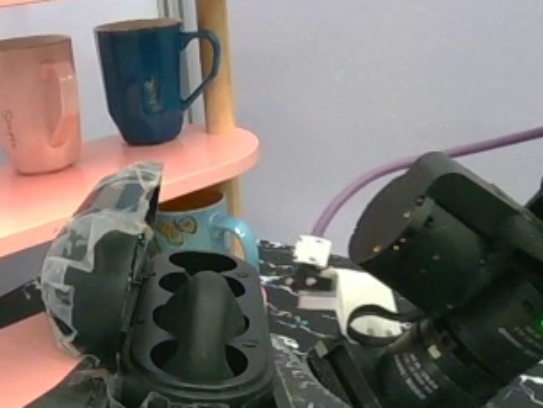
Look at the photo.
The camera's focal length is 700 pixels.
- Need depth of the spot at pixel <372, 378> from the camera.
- 15.6in
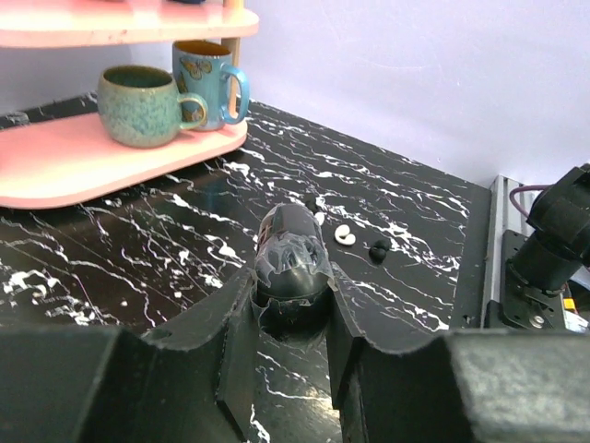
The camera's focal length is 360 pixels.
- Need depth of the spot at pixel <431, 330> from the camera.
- 15.0in
